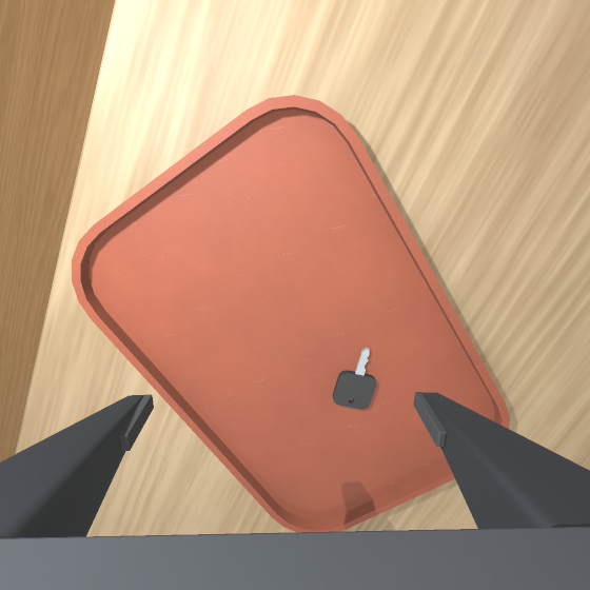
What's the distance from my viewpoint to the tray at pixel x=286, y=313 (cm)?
Somewhere near 23.8 cm.
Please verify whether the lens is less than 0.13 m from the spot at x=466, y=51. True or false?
false
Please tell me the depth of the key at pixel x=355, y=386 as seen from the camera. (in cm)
The key at pixel x=355, y=386 sits about 25.1 cm away.
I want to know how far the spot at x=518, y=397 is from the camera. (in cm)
About 26.2 cm from the camera.
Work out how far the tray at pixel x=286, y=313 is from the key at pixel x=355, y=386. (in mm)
That's roughly 71 mm.
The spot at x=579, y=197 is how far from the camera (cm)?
Roughly 21.6 cm from the viewpoint.
